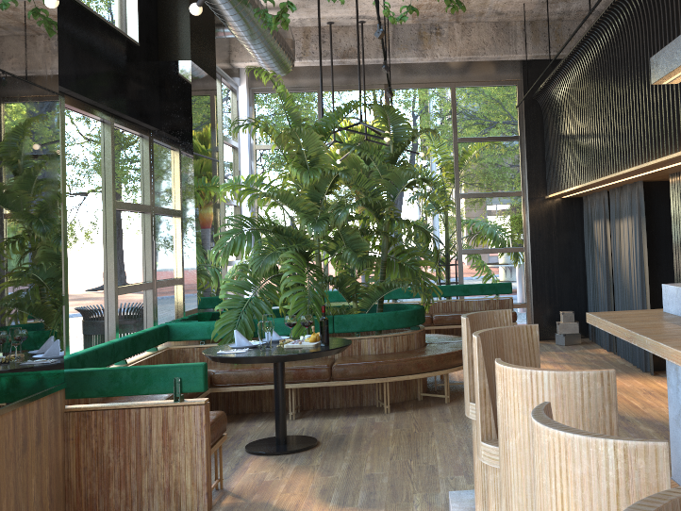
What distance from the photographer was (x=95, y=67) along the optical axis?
21.3 feet

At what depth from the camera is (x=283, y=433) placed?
6.48 metres

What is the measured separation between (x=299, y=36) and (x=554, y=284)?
195 inches

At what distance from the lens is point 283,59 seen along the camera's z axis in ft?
30.9

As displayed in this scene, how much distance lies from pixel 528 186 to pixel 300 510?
25.5ft

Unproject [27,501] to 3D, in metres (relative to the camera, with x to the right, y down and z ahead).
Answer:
(-1.56, 1.24, 4.63)

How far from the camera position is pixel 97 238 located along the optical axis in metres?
6.87

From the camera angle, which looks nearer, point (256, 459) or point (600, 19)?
point (256, 459)

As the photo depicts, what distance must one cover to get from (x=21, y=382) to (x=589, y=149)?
6.25m

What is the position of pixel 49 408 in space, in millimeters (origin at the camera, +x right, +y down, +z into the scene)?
(-1552, 821, 4898)

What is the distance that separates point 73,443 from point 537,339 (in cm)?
288

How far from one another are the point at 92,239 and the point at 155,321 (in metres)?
1.50

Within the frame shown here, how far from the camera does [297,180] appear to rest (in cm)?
877

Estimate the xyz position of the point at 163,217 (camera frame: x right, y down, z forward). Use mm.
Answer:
(-1611, -364, 8067)

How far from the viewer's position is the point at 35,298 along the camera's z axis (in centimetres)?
475

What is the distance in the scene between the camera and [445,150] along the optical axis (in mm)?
12051

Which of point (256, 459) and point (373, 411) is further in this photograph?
point (373, 411)

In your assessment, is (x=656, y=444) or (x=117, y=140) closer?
(x=656, y=444)

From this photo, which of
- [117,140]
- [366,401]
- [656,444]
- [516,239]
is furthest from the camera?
[516,239]

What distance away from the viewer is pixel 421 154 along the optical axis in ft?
36.3

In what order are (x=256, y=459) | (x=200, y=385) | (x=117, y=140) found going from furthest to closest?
(x=117, y=140)
(x=256, y=459)
(x=200, y=385)

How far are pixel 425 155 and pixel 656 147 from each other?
231 inches

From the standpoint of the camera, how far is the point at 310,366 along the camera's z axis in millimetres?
7377
